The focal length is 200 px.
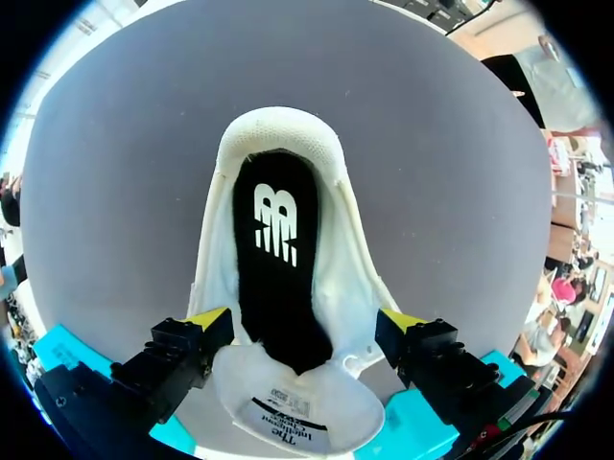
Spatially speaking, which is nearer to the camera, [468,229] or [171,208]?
[171,208]

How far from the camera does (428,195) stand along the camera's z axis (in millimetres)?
191

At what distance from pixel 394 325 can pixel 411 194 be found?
0.503ft

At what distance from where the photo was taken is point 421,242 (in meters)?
0.199

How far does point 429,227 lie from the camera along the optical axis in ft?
0.647

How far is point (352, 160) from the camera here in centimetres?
17.7

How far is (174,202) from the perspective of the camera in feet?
0.545

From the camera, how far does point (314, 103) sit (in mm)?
164

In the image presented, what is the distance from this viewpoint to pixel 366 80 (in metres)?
0.164

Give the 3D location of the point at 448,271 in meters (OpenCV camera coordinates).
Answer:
(0.184, 0.048, 0.211)

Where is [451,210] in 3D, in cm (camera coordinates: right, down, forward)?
(17.6, -2.9, 19.8)

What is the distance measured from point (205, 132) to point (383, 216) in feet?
0.626

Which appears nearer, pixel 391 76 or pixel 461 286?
pixel 391 76

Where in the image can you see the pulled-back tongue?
(289,407)

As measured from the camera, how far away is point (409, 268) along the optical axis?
0.663 ft

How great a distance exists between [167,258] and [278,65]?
22.9 centimetres

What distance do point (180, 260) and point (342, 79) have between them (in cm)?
24.8
